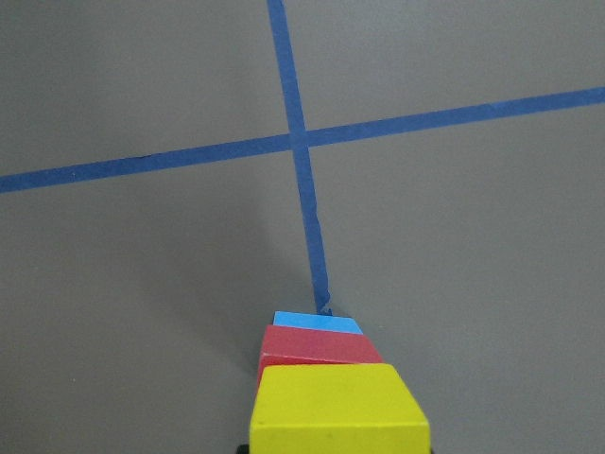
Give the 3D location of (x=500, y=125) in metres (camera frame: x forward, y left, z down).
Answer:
(0.273, -0.123, -0.065)

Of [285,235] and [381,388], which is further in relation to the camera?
[285,235]

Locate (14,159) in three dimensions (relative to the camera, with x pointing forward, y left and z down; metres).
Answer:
(0.261, 0.172, -0.042)

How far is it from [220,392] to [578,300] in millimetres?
233

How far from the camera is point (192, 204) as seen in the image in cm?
26.6

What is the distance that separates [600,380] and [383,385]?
21.3cm

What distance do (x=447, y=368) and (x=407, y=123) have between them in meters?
0.15

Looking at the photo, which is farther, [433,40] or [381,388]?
[433,40]

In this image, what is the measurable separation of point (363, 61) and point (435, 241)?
0.12 metres

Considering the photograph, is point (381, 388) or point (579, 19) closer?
point (381, 388)

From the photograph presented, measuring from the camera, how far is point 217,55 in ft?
0.87

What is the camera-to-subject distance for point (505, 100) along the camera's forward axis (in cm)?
27.3

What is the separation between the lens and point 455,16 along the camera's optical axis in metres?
0.27

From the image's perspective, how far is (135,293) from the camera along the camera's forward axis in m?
0.27

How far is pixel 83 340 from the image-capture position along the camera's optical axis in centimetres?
26.6

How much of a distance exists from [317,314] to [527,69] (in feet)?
0.66

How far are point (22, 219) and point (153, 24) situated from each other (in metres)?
0.14

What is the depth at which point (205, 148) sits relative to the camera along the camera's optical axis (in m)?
0.27

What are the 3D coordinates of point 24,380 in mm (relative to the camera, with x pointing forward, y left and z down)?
(264, 169, 92)

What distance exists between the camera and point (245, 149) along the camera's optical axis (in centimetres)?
26.7

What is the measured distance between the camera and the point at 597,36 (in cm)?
27.4
